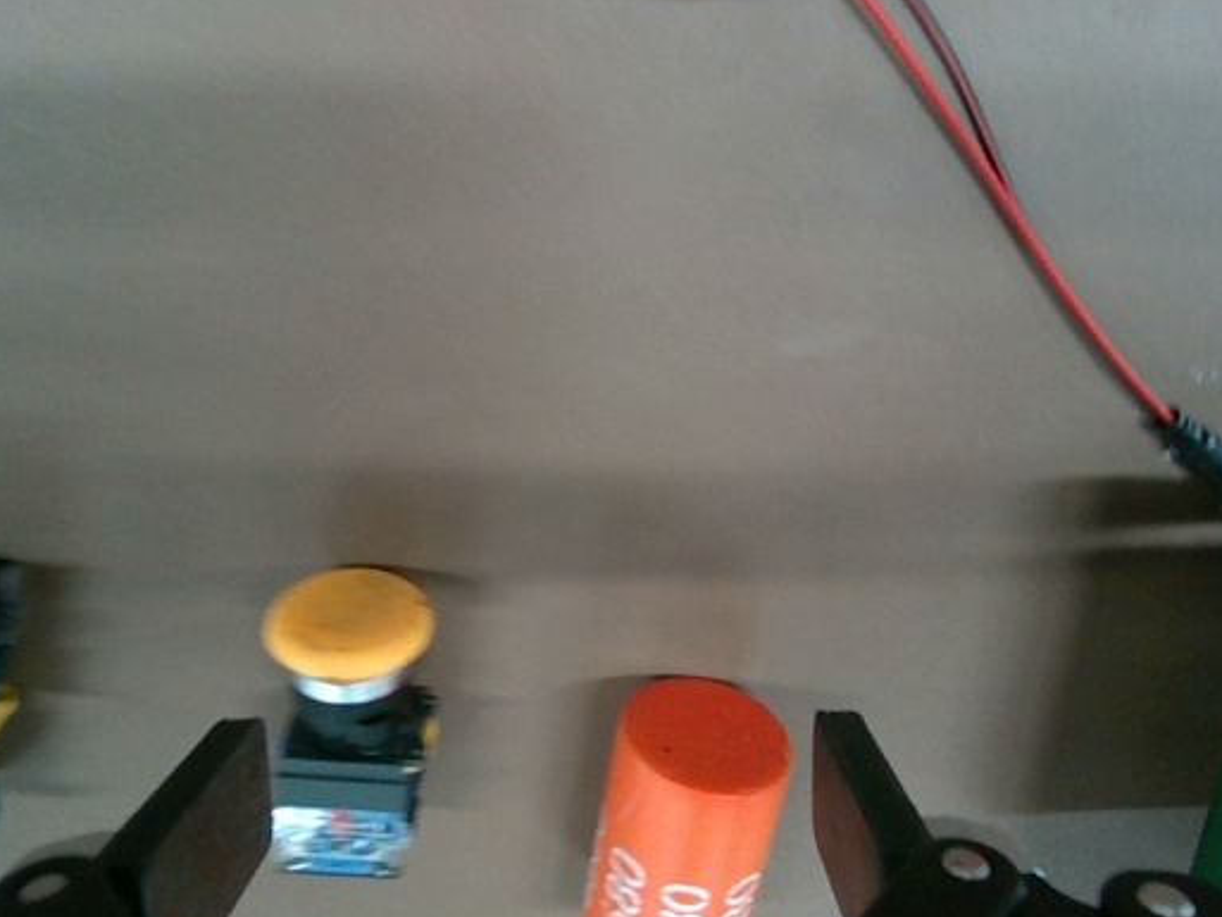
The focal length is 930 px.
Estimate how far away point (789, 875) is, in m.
0.29
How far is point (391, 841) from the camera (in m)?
0.24
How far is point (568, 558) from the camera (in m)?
0.25
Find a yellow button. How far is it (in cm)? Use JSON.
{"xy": [356, 622], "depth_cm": 22.2}
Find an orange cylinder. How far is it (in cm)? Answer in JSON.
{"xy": [701, 765], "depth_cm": 23.1}
